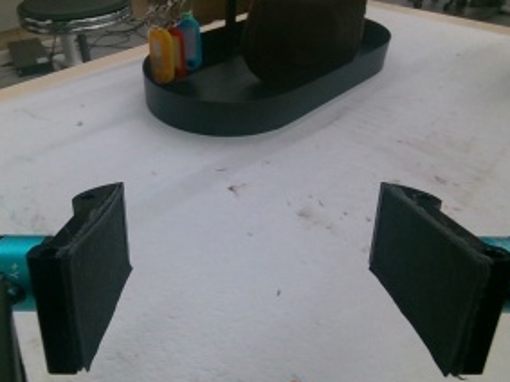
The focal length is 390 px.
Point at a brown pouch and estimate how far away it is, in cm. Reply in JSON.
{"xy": [305, 22], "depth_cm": 33.1}
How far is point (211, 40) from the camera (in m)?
0.422
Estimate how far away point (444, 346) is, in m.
0.078
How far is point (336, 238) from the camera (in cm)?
23.0
